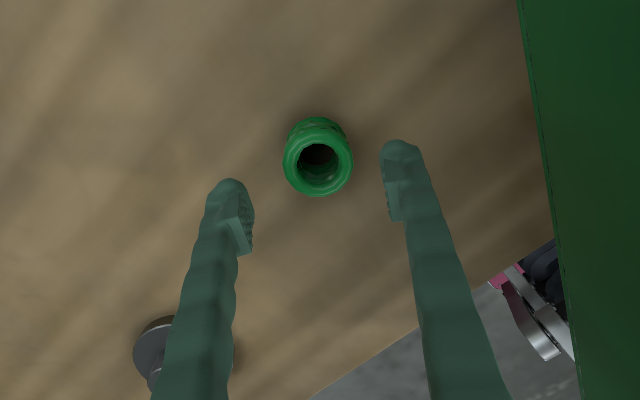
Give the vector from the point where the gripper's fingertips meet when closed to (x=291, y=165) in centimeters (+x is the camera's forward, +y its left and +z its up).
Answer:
(1.9, 1.3, 1.1)

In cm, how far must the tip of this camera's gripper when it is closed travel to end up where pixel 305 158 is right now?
6.0

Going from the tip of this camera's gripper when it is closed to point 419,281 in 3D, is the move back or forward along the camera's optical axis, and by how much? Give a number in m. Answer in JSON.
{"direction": "back", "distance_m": 0.088}

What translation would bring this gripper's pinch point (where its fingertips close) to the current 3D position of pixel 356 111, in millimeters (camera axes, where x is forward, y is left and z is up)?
(45, -25, 47)

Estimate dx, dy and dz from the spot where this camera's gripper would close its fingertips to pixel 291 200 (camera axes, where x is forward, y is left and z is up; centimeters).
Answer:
(6.9, 1.7, -0.8)

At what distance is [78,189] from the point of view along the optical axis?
23.4 centimetres

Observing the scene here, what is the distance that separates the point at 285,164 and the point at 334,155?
43 millimetres

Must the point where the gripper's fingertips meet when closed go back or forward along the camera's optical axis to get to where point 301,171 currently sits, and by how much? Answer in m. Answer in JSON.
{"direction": "forward", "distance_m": 0.031}

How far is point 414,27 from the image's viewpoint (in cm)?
19.9

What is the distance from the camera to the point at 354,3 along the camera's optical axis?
0.193 m

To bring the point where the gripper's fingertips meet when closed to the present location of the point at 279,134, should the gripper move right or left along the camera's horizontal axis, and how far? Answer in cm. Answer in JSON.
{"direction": "left", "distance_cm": 2.3}

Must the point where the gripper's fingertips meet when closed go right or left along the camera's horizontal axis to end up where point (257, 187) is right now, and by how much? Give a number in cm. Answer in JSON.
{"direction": "left", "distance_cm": 3.9}

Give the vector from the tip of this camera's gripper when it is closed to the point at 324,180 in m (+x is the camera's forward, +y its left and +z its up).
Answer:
(0.032, -0.005, 0.004)

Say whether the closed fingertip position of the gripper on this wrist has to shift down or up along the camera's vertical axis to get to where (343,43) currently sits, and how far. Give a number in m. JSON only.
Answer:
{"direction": "up", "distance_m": 0.081}

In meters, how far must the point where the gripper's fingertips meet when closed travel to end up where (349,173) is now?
0.030

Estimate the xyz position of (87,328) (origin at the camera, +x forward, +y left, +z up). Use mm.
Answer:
(286, 187, -103)

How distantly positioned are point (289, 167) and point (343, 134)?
46 mm

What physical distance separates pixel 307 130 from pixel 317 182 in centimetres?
3.2

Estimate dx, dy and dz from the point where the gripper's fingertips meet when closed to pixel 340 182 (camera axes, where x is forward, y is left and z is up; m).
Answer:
(0.024, -0.014, 0.002)

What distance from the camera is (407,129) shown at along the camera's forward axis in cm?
22.4
